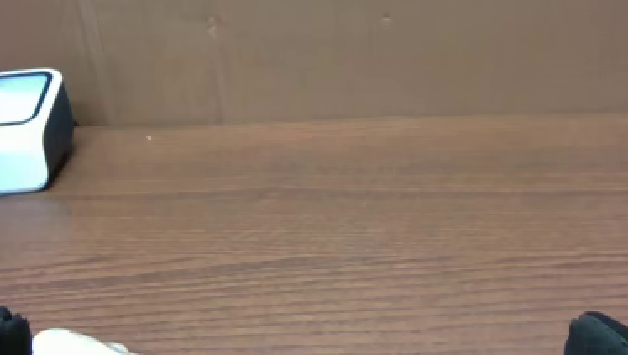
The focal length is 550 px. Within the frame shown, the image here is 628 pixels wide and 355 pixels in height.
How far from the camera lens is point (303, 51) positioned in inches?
23.46

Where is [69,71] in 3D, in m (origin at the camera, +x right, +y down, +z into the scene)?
(-0.289, -0.125, 0.632)

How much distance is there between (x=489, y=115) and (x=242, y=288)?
1.186ft

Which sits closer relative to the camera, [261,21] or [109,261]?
[109,261]

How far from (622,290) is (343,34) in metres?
0.361

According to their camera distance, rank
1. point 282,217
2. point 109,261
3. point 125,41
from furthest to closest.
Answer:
point 125,41, point 282,217, point 109,261

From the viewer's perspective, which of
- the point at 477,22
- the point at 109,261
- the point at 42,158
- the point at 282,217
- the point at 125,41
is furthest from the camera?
the point at 125,41

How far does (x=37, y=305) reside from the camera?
38.6cm

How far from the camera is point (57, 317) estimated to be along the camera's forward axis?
37.4 centimetres

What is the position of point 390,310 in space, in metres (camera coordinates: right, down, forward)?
(0.049, 0.085, 0.358)

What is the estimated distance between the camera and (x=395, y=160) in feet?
1.745

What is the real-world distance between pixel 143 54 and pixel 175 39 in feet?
0.144

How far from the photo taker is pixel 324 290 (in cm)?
37.9

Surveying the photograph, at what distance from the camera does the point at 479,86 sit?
600 millimetres

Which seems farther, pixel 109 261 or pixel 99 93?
pixel 99 93

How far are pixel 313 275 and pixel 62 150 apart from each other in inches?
13.08

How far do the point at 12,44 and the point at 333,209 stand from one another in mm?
440

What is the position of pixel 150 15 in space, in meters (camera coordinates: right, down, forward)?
(-0.181, -0.179, 0.589)

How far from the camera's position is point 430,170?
19.98 inches

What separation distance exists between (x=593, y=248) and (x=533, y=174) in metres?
0.110

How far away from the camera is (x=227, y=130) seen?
62.1 cm

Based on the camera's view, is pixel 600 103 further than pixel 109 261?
Yes

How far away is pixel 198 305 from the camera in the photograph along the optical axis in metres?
0.374
